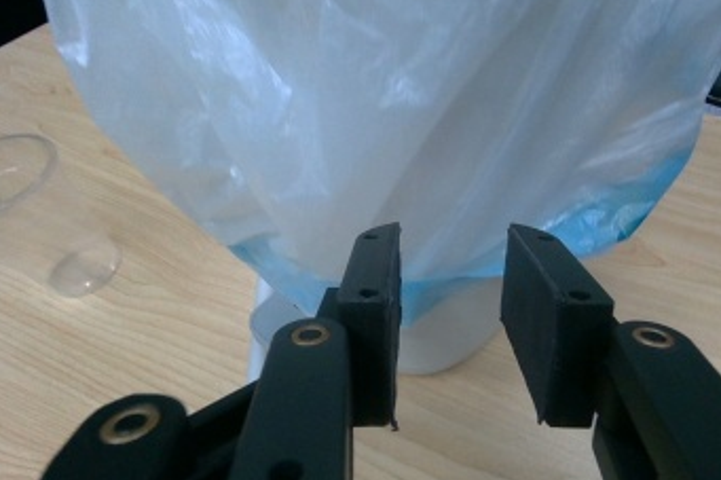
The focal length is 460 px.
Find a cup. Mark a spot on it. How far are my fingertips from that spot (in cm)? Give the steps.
Where the fingertips would meet: at (443, 269), depth ≈ 11.2 cm
Cup: at (30, 227), depth ≈ 26.2 cm
Ahead = object depth - fingertip depth = 26.2 - 11.2 = 15.0 cm
Right of the fingertips ≈ -22.6 cm
Down from the fingertips ≈ -1.5 cm
Straight-line distance = √(ahead² + right² + down²) = √(15.0² + (-22.6)² + (-1.5)²) = 27.2 cm
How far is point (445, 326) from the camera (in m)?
0.255
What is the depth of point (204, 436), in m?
0.063
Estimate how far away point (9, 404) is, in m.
0.271
